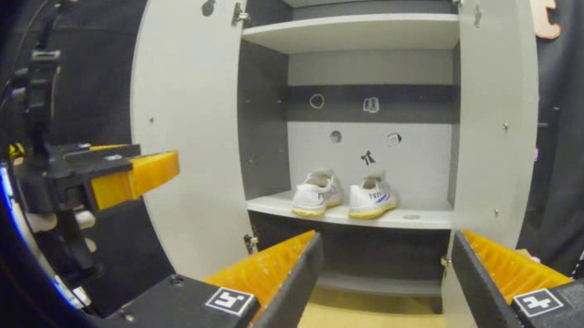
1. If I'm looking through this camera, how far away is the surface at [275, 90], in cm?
71.6 centimeters, roughly.
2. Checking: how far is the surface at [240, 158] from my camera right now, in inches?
It's roughly 23.6 inches from the lens.
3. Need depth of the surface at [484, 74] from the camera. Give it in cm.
22.4 centimeters.
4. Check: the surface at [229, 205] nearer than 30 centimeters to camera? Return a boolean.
false
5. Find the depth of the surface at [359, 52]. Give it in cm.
The depth is 65.6 centimeters.
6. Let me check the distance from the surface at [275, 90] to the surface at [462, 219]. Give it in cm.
My estimate is 59.2 centimeters.
